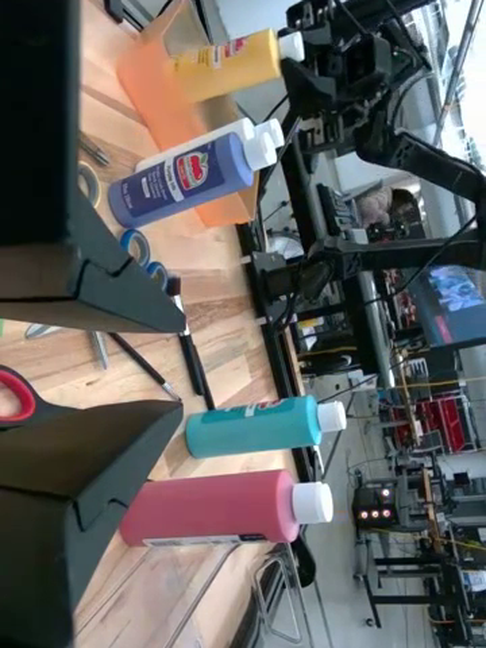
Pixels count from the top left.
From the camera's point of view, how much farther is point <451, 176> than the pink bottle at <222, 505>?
about 305 mm
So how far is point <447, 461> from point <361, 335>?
about 4305 mm
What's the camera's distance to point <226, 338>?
about 617 mm
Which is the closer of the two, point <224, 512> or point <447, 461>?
point <224, 512>
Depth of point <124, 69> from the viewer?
about 493 mm
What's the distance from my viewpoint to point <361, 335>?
about 1277 mm
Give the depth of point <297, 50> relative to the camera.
about 477 mm
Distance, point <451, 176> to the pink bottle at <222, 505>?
about 548 mm
